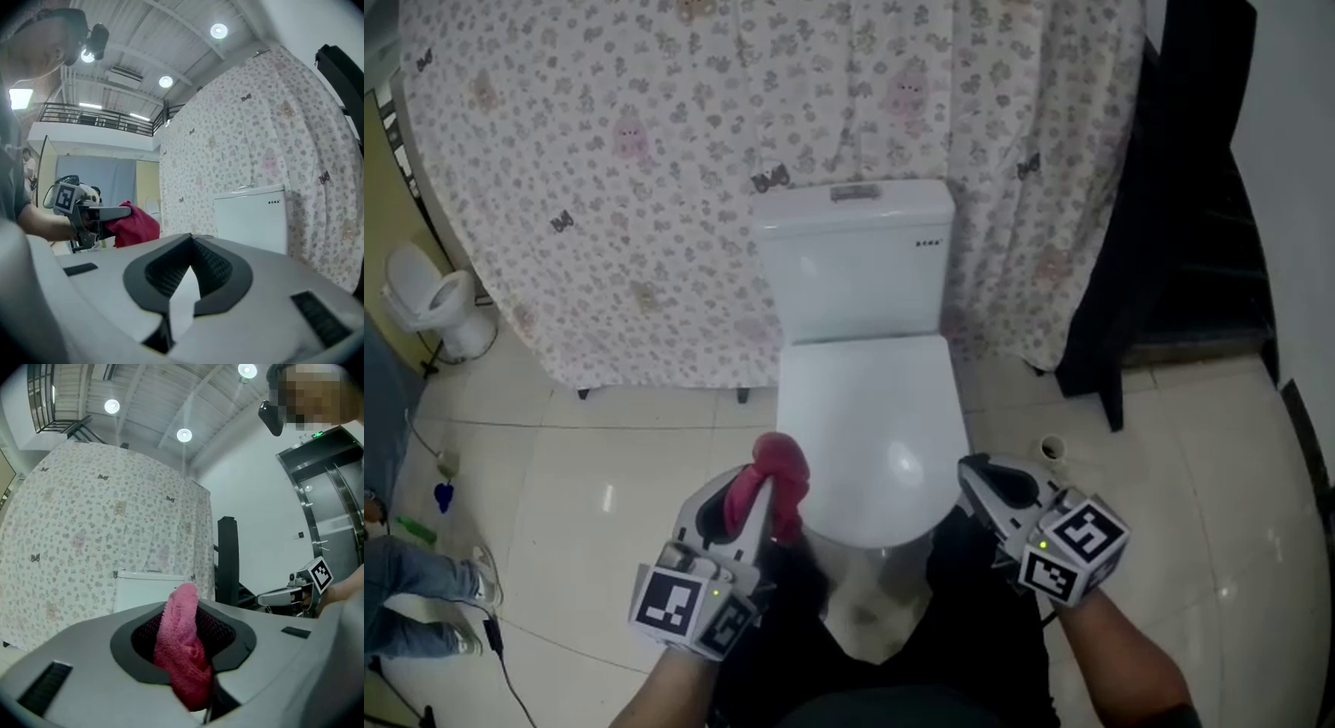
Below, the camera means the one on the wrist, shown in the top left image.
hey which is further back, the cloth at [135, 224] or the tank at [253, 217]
The tank

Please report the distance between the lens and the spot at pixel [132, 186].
252.9 centimeters

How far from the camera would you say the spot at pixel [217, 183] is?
81.0 centimeters

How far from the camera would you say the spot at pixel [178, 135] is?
124.1 centimeters

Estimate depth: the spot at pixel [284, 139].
43.8 centimeters

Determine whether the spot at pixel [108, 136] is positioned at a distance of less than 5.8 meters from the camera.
Yes

